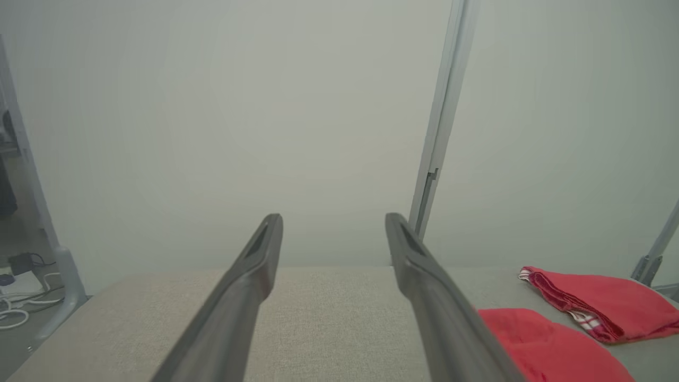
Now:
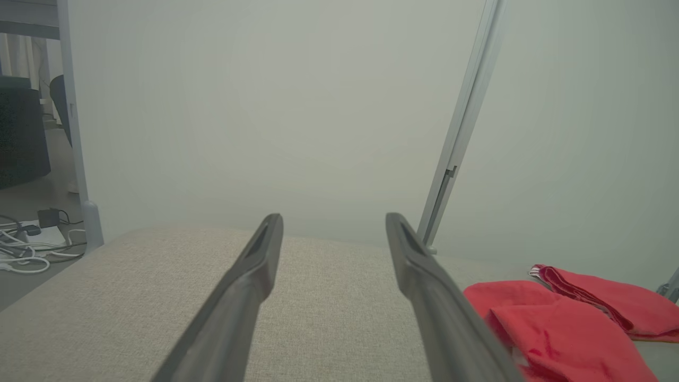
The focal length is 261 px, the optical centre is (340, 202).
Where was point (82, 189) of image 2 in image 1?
[50, 234]
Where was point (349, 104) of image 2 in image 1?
[323, 118]
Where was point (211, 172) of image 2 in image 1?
[186, 203]
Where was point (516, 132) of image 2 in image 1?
[493, 129]
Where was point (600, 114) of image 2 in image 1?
[573, 102]
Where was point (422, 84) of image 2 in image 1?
[395, 91]
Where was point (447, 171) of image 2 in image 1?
[429, 174]
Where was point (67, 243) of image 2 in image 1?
[44, 288]
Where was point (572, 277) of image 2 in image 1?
[560, 279]
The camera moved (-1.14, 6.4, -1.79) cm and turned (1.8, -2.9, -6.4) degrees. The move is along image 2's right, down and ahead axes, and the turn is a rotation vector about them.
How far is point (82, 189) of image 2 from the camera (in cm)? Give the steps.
Same point in image 1: (50, 234)
Lens distortion: too large to triangulate
Depth by eye: about 71.1 cm
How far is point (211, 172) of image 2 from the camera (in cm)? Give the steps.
Same point in image 1: (186, 203)
Lens distortion: small
Corrected for the turn = (186, 203) rotated by (-1.8, 2.9, 6.4) degrees = (204, 195)
Parallax in y = 195 - 172 = 23 px
Pixels from centre = 195 - 202 = -7 px
Depth = (focal length * move down - pixels from centre * move ahead) / parallax = (261 * 6.4 - (-7) * (-1.79)) / 23 = (1670.4 - 12.53) / 23 = 1657.87 / 23 = 72.1 cm
